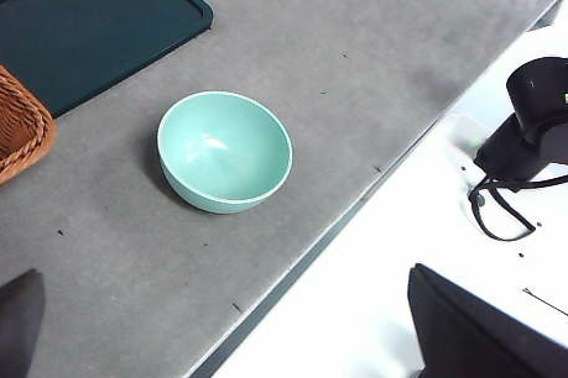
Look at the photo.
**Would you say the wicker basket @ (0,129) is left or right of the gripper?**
left

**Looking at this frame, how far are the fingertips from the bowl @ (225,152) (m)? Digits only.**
0.425

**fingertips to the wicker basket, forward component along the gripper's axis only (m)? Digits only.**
0.351

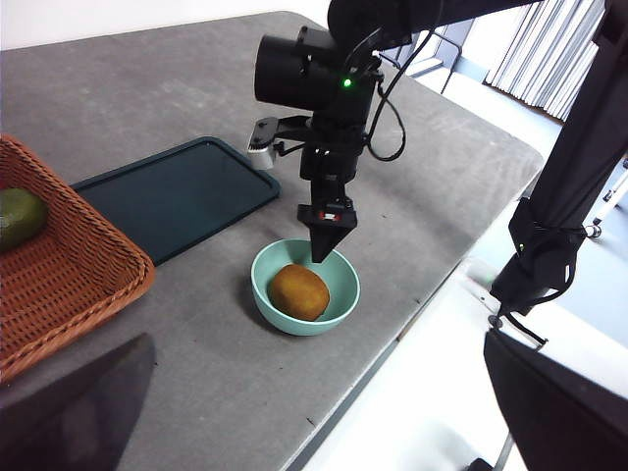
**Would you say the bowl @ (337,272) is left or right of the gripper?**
right

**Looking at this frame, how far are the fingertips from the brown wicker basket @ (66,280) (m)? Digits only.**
0.426

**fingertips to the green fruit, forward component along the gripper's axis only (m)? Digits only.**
0.325

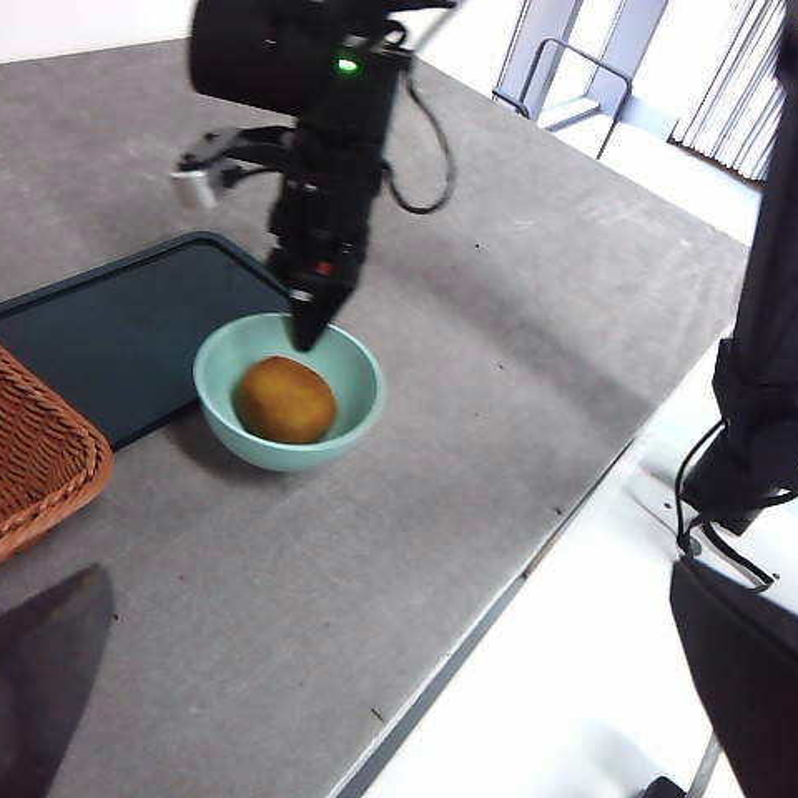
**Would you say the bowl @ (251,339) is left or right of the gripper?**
left

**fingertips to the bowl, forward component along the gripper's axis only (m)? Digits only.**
0.424

